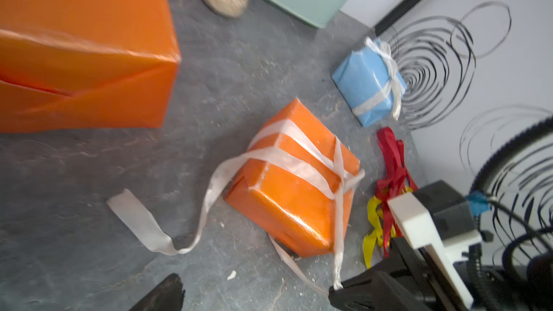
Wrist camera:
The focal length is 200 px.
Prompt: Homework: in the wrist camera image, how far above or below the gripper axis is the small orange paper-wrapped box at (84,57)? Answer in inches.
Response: It's 3.4 inches up.

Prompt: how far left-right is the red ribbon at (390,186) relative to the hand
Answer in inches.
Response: From here, 10.0 inches right.

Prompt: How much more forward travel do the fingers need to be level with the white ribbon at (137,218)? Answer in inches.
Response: Looks like 3.7 inches.

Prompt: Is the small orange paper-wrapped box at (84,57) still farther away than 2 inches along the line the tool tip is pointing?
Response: yes

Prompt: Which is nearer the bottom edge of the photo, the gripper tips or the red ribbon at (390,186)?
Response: The gripper tips are nearer the bottom of the photo than the red ribbon at (390,186).

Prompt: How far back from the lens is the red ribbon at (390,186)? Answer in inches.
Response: Its depth is about 17.8 inches.

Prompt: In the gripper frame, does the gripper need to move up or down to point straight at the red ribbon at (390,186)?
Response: Move down.

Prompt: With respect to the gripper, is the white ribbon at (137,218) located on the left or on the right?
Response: Left for the white ribbon at (137,218).

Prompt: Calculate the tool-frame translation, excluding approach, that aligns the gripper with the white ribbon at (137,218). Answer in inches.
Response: Shift 5.3 inches left and 1.8 inches down.

